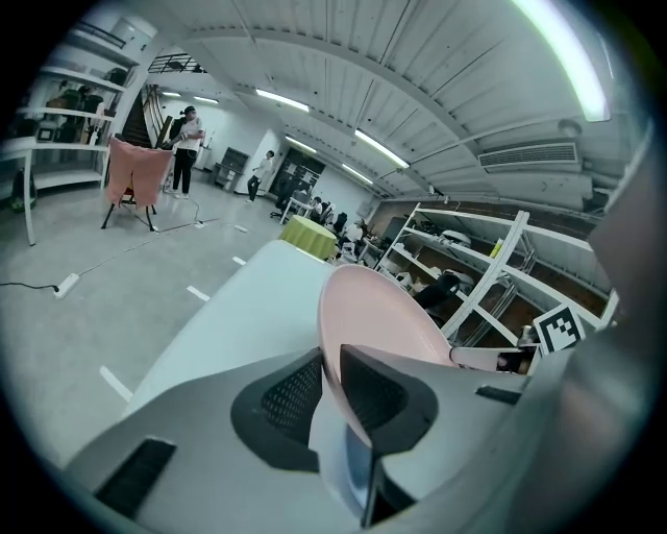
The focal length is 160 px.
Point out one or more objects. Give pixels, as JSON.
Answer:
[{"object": "plate", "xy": [379, 319]}]

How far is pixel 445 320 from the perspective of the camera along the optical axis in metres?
1.867

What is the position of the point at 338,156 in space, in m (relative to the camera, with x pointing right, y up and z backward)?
(0.185, 3.677, -4.709)

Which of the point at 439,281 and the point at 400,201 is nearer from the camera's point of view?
the point at 439,281

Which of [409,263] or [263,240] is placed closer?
[263,240]

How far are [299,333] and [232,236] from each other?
7.998ft

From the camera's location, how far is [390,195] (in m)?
5.387

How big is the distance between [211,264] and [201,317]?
5.283ft

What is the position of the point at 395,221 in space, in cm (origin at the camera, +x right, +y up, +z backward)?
(163.3, 114.7, -386.3)

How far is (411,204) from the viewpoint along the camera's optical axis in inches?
172.47

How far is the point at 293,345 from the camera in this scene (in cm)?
24.1

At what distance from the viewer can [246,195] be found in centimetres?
508.1

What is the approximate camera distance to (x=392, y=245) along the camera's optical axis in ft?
9.689

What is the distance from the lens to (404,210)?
457.6cm

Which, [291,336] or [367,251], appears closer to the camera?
[291,336]

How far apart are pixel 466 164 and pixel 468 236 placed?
1245 mm

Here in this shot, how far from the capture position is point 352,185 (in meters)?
5.548

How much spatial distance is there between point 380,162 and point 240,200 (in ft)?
13.836
